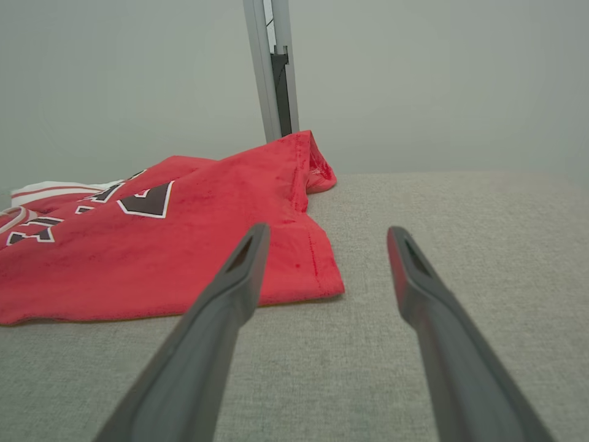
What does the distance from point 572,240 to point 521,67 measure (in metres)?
0.489

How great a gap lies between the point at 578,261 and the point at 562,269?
2.3 cm

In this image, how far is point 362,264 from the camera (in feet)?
0.770

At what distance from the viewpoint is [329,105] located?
0.637 metres

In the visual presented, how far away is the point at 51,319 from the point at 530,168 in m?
0.854

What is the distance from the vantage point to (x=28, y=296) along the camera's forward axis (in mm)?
232

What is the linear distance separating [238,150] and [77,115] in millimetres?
359

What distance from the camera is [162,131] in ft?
2.315

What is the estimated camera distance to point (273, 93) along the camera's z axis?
0.642 meters

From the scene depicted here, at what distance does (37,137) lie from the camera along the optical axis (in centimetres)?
74.8

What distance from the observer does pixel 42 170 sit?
2.614ft

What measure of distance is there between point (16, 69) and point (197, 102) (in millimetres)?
385

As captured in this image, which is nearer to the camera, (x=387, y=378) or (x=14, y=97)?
(x=387, y=378)

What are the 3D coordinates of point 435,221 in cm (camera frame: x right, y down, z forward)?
(13.6, 0.0, 27.6)

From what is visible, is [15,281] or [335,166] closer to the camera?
[15,281]

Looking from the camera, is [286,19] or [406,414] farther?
[286,19]

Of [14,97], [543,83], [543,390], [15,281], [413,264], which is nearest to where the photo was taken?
[413,264]

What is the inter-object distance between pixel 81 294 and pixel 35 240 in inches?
2.47

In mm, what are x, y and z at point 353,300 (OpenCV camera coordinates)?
(41, 55, 206)

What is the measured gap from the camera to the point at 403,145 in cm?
65.8

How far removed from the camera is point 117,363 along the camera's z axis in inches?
7.48

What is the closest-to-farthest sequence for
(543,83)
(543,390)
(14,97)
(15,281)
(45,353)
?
1. (543,390)
2. (45,353)
3. (15,281)
4. (543,83)
5. (14,97)

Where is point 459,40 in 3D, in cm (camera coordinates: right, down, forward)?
(31.5, -34.7, 53.1)
